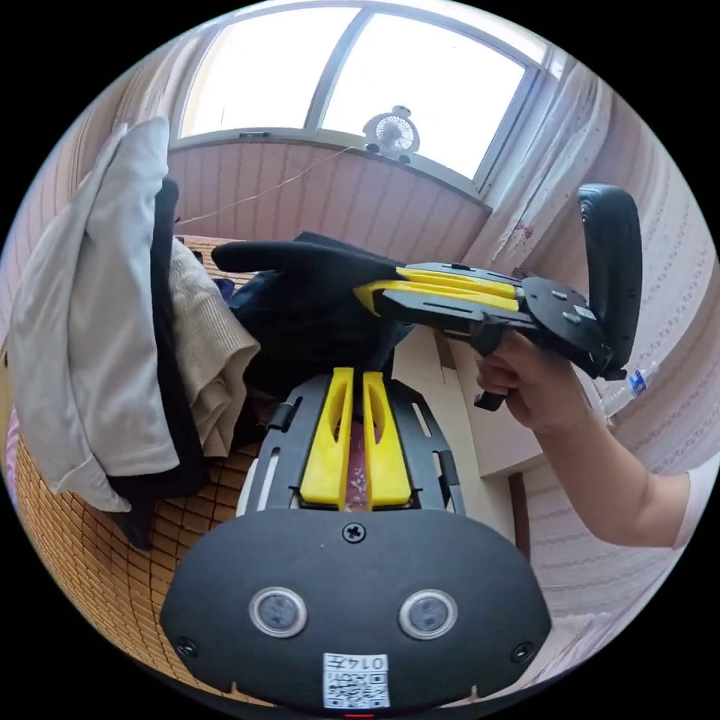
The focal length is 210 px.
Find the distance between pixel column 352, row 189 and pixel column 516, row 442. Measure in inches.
71.8

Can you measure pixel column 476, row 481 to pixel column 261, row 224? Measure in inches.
88.1

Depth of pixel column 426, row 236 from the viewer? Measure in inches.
47.2

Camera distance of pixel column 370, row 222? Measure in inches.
45.7

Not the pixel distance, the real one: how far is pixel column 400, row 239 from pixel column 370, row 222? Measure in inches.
8.8

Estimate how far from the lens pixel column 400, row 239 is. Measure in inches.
48.6

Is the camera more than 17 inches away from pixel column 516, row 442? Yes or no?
Yes.

